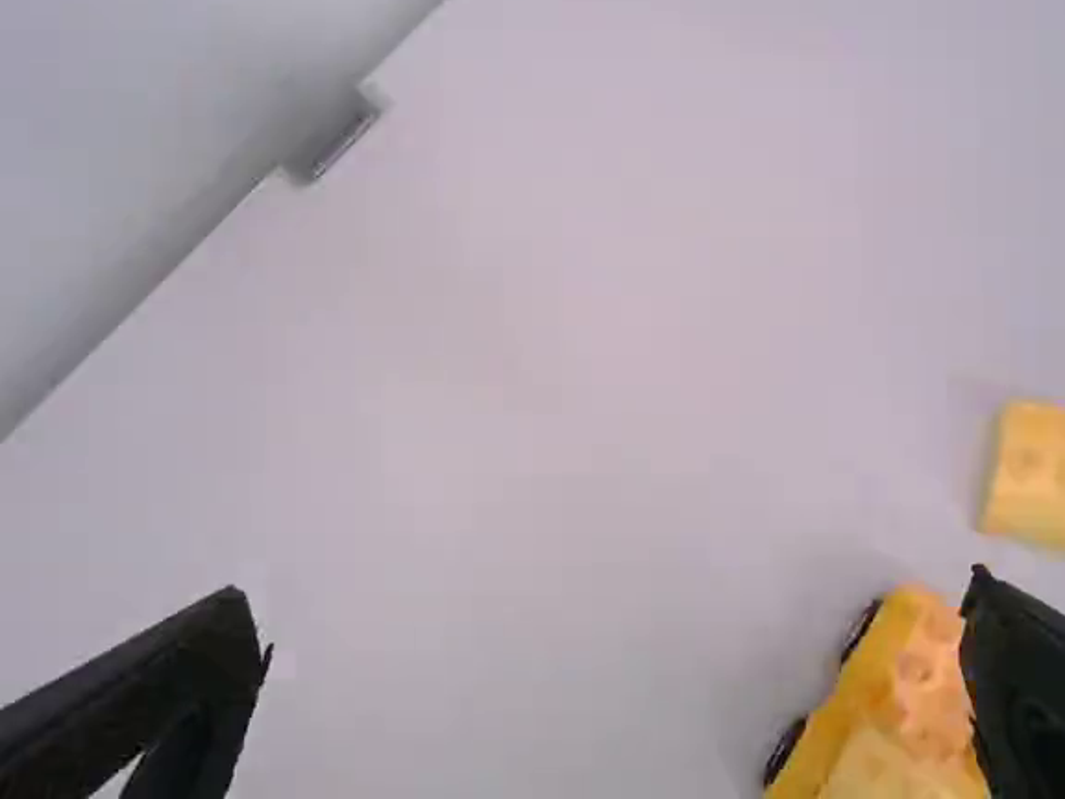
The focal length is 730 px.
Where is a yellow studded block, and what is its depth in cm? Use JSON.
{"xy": [1045, 485], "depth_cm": 24.9}
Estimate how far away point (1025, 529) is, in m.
0.255
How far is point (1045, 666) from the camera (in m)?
0.076
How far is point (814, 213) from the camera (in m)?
0.328
